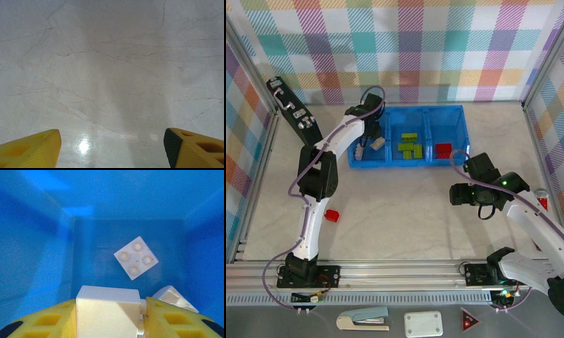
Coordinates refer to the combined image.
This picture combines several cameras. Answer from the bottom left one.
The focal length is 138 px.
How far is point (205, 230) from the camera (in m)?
0.115
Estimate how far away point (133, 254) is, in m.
0.133
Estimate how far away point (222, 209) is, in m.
0.097
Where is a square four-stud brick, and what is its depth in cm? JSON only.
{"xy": [136, 257], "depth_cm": 13.3}
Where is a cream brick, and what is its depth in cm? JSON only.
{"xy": [105, 304], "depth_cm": 7.8}
